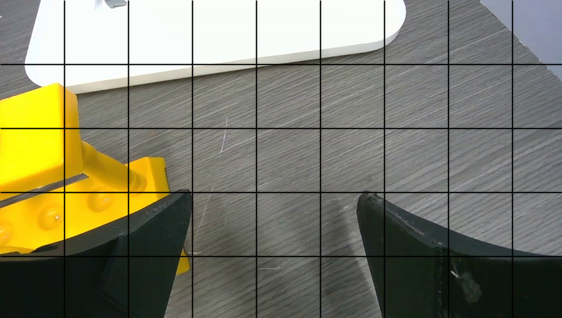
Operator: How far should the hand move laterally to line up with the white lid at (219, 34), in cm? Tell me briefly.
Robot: Best guess: 4.5 cm left.
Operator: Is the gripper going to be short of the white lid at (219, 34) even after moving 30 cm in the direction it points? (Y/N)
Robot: N
